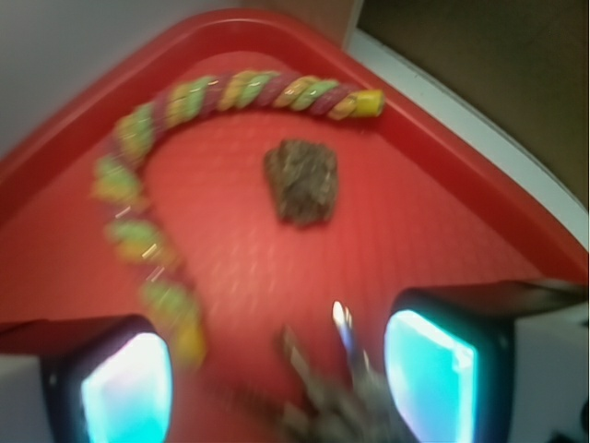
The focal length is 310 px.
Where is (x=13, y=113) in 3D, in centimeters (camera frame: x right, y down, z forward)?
(-12.2, -5.2, 12.7)

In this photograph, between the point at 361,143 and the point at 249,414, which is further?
the point at 361,143

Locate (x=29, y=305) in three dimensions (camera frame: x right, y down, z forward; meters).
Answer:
(-0.115, 0.036, 0.129)

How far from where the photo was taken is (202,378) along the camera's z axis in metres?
0.124

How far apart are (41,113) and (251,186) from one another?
107mm

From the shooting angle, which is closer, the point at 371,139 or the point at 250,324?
the point at 250,324

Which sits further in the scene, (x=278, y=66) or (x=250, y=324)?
(x=278, y=66)

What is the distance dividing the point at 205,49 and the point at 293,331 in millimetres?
157

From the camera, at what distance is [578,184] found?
15.6 cm

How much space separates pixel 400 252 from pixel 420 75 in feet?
0.369

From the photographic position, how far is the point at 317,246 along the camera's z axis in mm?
143

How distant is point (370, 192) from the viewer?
0.152m

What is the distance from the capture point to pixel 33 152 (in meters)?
0.134

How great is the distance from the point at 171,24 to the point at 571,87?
20.7cm

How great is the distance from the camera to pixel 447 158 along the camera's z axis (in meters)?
0.147

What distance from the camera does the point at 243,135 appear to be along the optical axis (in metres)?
0.158

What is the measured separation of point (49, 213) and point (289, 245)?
0.386 ft

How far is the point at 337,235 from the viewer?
14.5 cm

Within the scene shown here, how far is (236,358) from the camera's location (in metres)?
0.127

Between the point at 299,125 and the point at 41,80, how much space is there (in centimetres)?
12.5

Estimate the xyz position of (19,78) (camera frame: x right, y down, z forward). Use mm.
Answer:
(-115, -65, 121)
